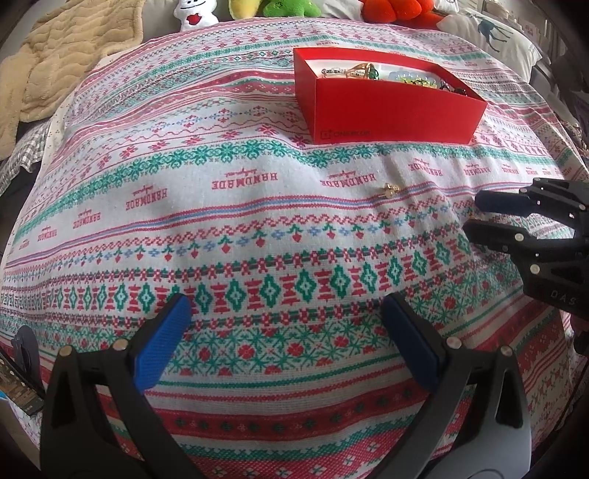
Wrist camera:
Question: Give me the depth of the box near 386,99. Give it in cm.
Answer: Somewhere near 13.1 cm.

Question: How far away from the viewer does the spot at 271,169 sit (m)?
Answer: 0.137 m.

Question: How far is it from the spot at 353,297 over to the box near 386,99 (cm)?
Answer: About 13.6 cm, straight-line.

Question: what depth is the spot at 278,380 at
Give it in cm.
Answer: The spot at 278,380 sits about 7.7 cm away.

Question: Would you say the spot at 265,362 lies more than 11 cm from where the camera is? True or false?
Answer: false

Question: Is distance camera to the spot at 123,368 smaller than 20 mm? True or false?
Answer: false

